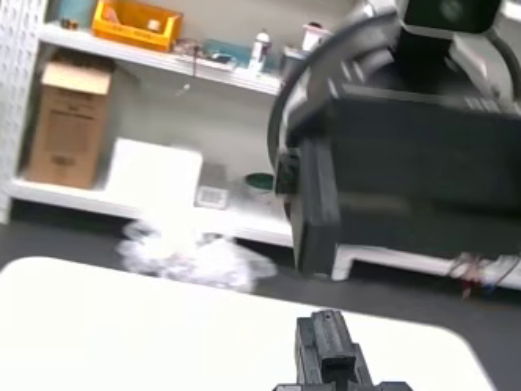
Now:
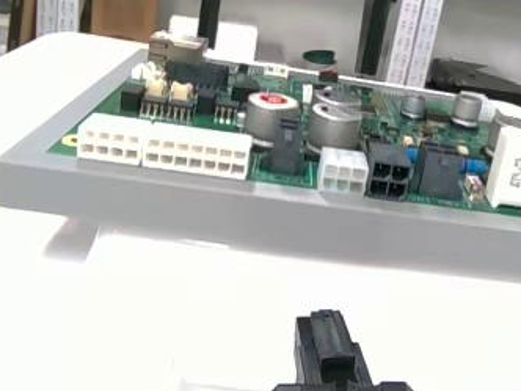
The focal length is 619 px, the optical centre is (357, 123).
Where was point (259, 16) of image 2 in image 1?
[203, 139]
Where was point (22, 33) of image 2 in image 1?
out of view
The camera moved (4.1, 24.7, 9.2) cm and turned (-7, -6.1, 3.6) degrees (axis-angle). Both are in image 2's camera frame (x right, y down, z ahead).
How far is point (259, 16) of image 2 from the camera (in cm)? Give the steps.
Same point in image 1: (203, 139)
Lens distortion: small
Corrected for the turn = (203, 139) rotated by (7, 6.1, -3.6) degrees = (270, 71)
Parallax in y = 71 − 16 = 55 px
Pixels from centre = 71 − 123 = -52 px
Depth = (focal length × move down − pixels from centre × move ahead) ÷ parallax = (619 × 24.7 − (-52) × 9.2) ÷ 55 = (15289.3 − (-478.4)) ÷ 55 = 15767.7 ÷ 55 = 286.7 cm
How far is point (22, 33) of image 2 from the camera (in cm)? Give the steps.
Same point in image 1: out of view, so can't triangulate
Depth ≈ 240.4 cm
